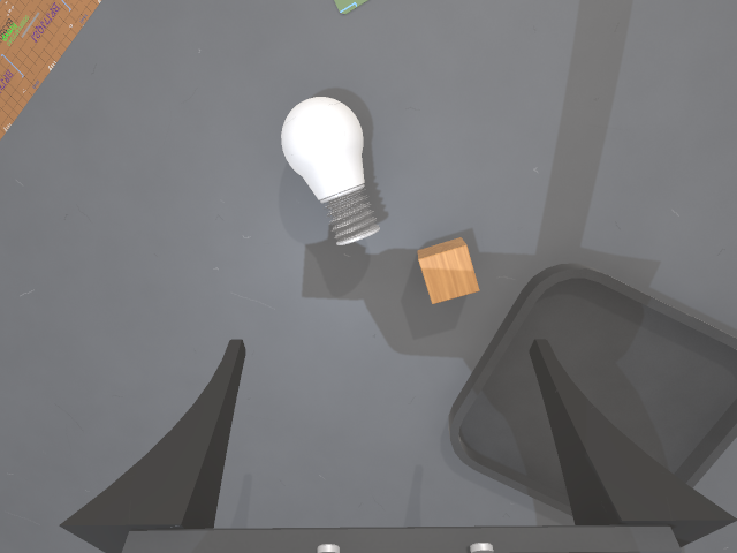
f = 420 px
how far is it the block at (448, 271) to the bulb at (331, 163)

About 8.2 cm apart.

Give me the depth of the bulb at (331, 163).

The camera is 20.3 cm from the bulb at (331, 163).

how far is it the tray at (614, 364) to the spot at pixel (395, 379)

Roughly 13.1 cm.

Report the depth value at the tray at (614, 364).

24.9 cm, roughly.

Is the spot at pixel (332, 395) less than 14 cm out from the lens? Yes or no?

No

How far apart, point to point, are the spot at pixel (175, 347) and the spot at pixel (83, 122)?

Somewhere around 14.7 cm.

